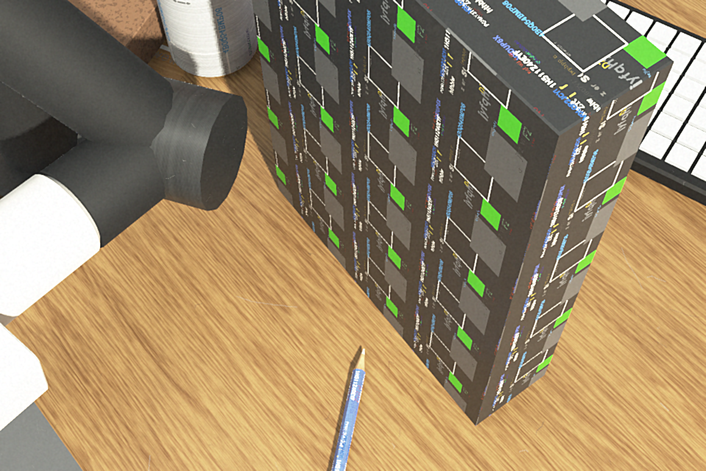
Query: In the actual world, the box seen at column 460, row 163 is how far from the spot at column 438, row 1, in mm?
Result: Somewhere around 71 mm.
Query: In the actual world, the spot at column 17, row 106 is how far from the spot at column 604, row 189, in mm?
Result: Somewhere around 351 mm.
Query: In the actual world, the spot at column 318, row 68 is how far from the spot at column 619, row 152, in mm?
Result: Somewhere around 165 mm.
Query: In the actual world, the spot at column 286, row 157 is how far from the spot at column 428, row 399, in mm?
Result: Somewhere around 172 mm.
